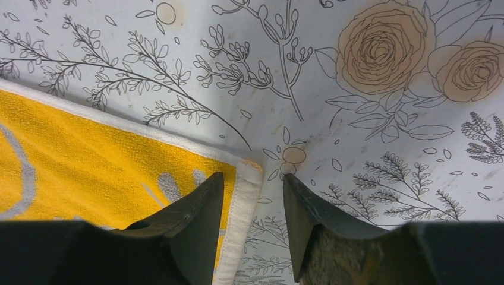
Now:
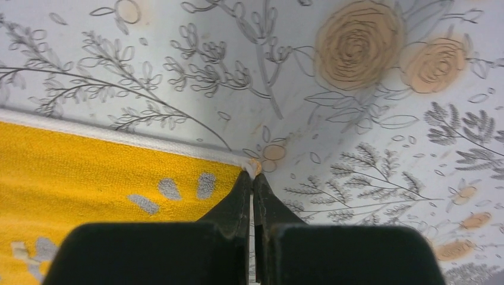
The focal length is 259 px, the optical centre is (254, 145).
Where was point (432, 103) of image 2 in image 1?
[471, 114]
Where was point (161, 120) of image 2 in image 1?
[188, 114]
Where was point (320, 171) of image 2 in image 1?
[341, 180]
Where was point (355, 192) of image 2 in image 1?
[381, 207]
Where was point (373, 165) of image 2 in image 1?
[401, 179]
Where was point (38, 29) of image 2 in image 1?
[94, 29]
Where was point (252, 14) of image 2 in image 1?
[276, 16]
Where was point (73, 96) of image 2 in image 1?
[116, 88]
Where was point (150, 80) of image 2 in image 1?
[181, 76]
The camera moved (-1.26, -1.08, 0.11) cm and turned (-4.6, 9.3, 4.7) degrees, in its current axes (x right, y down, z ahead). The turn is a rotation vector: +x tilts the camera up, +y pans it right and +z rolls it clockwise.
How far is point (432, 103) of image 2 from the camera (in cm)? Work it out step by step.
Match in image 1: (471, 114)
Lens distortion: small
With the camera's turn undone = (471, 114) rotated by (4.6, -9.3, -4.7) degrees = (406, 83)
Disparity in x = 406 - 432 = -26 px
Pixels from centre = 406 - 254 = 152 px
Depth = (focal length × move right - pixels from centre × move ahead) / disparity = (259 × (-1.26) - 152 × 0.11) / (-26) = (-326.34 - 16.72) / (-26) = -343.06 / (-26) = 13.2 cm
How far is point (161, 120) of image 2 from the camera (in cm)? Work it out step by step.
Match in image 1: (188, 114)
Lens distortion: small
With the camera's turn undone = (188, 114) rotated by (4.6, -9.3, -4.7) degrees = (136, 98)
Disparity in x = 136 - 161 = -25 px
Pixels from centre = 136 - 254 = -118 px
Depth = (focal length × move right - pixels from centre × move ahead) / disparity = (259 × (-1.26) - (-118) × 0.11) / (-25) = (-326.34 - (-12.98)) / (-25) = -313.36 / (-25) = 12.5 cm
